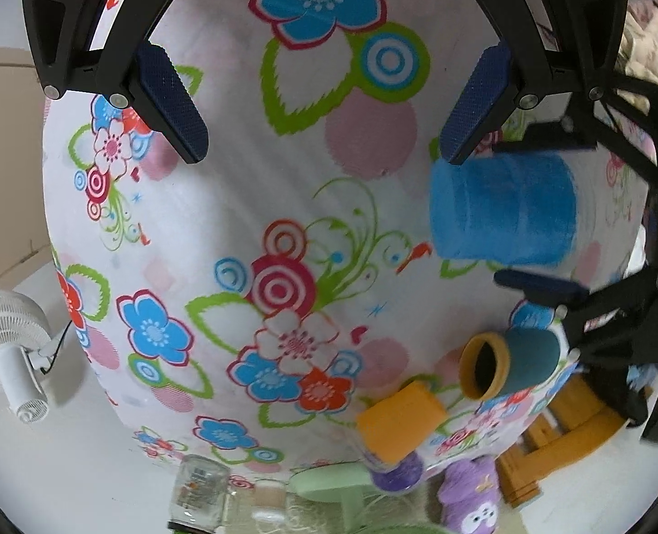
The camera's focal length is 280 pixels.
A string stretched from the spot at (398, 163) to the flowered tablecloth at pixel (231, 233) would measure 12 cm.
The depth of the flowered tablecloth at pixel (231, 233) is 18 cm.
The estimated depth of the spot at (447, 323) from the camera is 23 cm.
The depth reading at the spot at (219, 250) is 18 cm.
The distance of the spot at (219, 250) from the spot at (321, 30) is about 16 cm.
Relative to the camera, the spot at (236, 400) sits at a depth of 26 cm.
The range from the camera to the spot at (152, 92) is 6 cm.
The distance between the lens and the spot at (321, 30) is 13 cm.
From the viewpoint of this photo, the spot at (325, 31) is 13 cm away.
